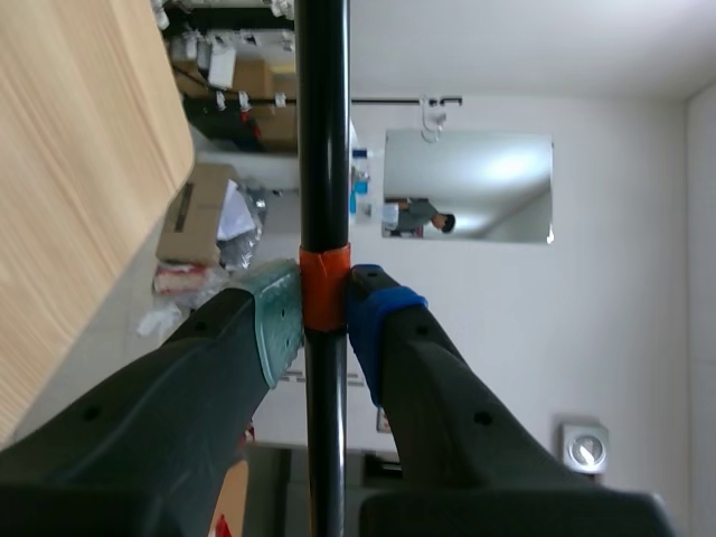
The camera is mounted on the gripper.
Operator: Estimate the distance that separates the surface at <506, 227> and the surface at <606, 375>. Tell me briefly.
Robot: 0.92 metres
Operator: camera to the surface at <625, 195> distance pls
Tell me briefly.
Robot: 2.30 metres or so.
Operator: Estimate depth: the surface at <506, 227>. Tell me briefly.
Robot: 2.35 metres, roughly.
